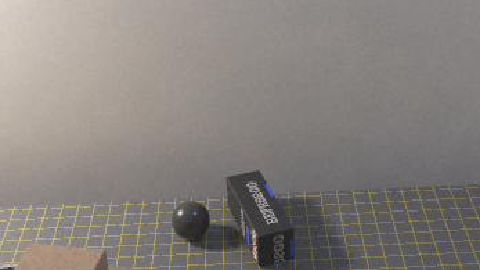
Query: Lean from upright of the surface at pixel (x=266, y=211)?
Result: roughly 90°
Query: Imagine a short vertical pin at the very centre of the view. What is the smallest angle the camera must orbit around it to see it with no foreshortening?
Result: roughly 32°
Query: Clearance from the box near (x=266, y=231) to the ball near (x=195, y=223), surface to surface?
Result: roughly 31 mm
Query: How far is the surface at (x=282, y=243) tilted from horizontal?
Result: roughly 90°
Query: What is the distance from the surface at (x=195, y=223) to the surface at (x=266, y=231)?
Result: roughly 84 mm
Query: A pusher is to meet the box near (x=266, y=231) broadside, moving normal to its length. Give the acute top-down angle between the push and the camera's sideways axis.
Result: roughly 15°
